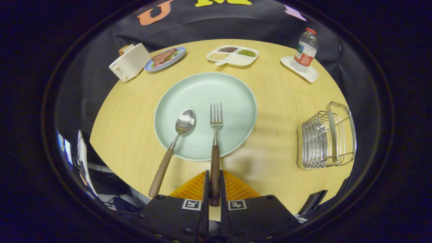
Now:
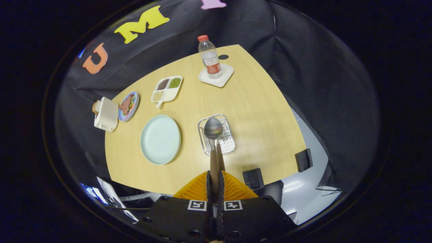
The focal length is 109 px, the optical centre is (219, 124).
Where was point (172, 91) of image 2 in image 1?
[243, 58]
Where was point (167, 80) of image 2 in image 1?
[234, 48]
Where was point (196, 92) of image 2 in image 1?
[278, 73]
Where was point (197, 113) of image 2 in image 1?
[281, 96]
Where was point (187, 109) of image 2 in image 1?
[266, 85]
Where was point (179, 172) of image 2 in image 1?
hidden
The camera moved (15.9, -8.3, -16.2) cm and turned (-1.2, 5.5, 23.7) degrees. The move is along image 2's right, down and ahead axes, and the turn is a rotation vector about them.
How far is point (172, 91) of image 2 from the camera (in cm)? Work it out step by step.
Same point in image 1: (243, 58)
Lens distortion: too large to triangulate
Depth by eye ≈ 43.5 cm
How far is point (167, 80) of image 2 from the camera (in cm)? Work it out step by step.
Same point in image 1: (234, 48)
Lens distortion: too large to triangulate
Depth by eye ≈ 47.1 cm
